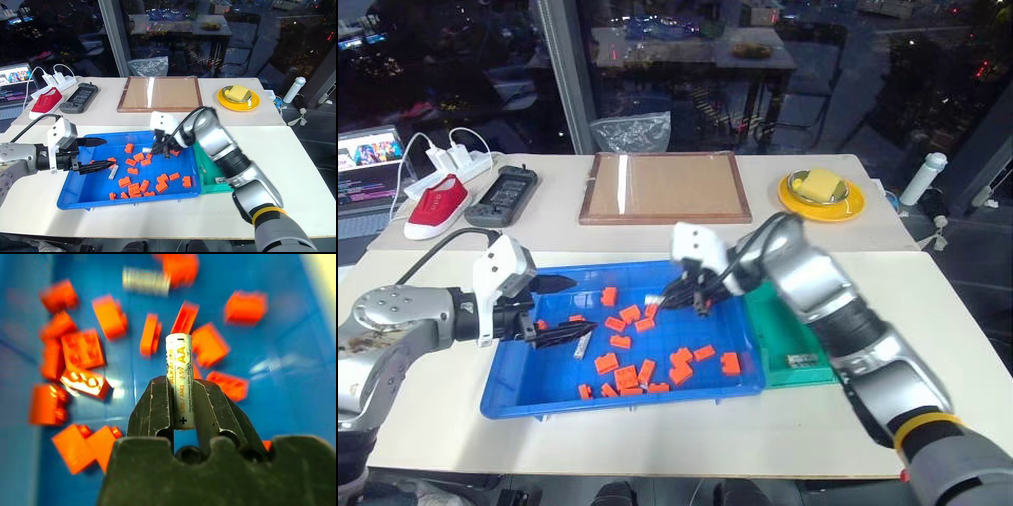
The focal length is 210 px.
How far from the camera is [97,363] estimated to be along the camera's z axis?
0.176m

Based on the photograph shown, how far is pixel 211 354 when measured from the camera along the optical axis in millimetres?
175

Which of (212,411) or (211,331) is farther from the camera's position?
(211,331)

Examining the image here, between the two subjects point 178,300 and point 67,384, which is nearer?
point 67,384

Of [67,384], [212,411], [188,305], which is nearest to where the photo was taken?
[212,411]

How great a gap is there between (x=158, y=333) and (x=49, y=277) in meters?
0.126

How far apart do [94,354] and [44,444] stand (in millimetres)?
79

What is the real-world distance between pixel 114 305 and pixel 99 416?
98mm

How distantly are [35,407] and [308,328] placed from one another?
0.694 feet

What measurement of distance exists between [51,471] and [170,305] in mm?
173

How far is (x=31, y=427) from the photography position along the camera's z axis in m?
0.154

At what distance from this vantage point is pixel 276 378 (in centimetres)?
18.2

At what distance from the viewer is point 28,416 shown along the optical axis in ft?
0.501

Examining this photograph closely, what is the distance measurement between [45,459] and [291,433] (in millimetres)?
195

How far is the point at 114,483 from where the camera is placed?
0.158 ft

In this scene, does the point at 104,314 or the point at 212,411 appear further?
the point at 104,314

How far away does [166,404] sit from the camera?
0.237 feet

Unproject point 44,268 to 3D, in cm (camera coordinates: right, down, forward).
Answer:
(-11.8, -10.8, 20.0)

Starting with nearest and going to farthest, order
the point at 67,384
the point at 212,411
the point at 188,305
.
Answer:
the point at 212,411 < the point at 67,384 < the point at 188,305

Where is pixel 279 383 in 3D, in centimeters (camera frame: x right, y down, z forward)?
(9.9, 0.4, 18.0)

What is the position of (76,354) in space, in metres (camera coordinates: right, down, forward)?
(-0.074, -0.021, 0.171)

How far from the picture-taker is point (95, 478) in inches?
5.89

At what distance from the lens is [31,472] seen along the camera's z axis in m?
0.147
